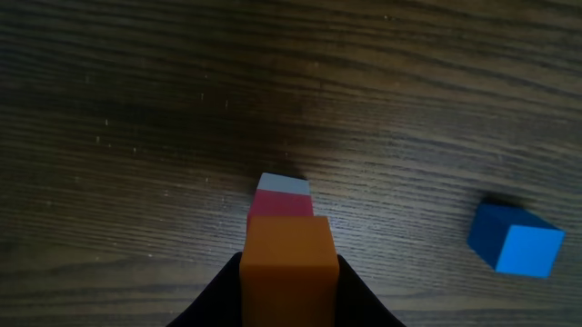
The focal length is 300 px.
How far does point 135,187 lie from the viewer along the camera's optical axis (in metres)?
0.17

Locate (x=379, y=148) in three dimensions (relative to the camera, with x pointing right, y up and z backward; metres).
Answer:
(0.050, 0.008, -0.156)

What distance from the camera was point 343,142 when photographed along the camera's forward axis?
15.6cm

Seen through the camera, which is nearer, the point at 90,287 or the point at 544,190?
the point at 544,190

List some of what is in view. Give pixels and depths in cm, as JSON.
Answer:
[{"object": "blue cube", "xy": [515, 242], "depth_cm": 14.0}, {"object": "red cube", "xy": [280, 204], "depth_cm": 12.8}, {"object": "orange cube", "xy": [290, 258], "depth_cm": 8.1}]

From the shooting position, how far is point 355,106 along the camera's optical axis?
0.495 ft

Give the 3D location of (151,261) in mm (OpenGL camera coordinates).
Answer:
(-80, -59, -178)

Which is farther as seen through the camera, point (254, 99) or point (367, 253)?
point (367, 253)

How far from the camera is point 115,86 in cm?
15.1

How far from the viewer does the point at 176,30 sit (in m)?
0.14

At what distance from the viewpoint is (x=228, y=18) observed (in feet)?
0.46

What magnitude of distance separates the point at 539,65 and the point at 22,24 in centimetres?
25.6

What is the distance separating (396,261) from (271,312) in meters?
0.12

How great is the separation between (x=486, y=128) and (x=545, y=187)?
0.05 meters

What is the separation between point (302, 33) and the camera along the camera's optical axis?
14.2cm

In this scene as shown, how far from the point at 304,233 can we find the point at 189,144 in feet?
0.30

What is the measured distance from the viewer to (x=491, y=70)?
0.14 m
